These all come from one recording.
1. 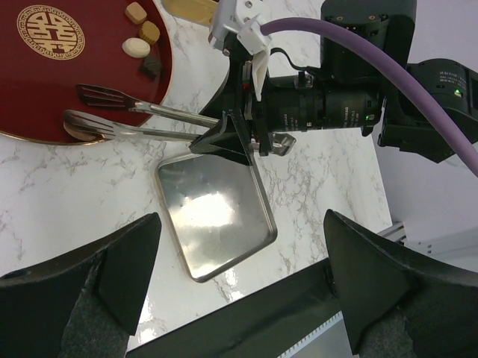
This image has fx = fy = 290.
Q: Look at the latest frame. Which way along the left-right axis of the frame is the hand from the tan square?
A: right
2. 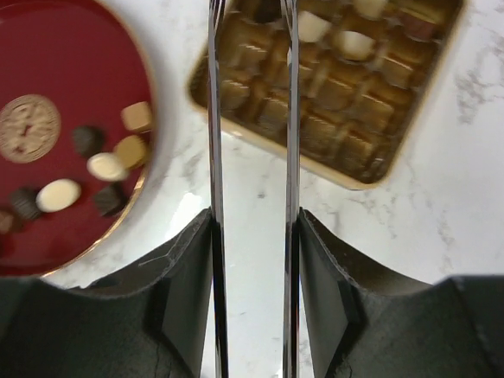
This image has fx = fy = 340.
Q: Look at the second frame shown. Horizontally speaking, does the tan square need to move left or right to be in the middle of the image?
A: right
